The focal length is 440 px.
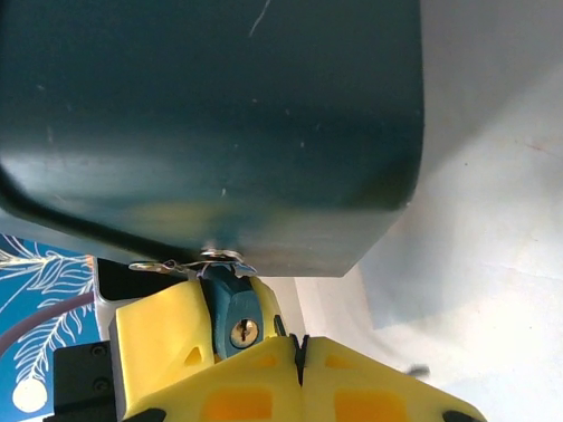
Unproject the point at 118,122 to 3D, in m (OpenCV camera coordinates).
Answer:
(-0.021, -0.012, 0.058)

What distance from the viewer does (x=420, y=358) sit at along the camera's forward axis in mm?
218

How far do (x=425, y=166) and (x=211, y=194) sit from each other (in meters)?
0.13

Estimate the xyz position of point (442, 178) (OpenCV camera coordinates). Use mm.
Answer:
(59, -12, 159)

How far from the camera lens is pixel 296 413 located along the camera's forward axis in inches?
2.51

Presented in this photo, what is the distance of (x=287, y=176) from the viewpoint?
6.4 cm

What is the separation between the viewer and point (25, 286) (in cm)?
71.0

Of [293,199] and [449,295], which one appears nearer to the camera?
[293,199]

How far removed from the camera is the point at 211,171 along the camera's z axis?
63 millimetres

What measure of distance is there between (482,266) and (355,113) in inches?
4.22

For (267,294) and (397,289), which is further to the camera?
(397,289)

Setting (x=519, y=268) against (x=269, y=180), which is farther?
(x=519, y=268)

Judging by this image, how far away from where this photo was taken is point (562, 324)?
112 mm

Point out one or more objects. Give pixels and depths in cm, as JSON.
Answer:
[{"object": "padlock", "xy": [230, 307], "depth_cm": 11.8}, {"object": "silvery clasp", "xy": [204, 264], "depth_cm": 13.1}]

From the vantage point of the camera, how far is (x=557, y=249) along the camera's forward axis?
0.11m

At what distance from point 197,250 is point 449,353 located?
4.95 inches

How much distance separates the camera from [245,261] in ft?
0.42
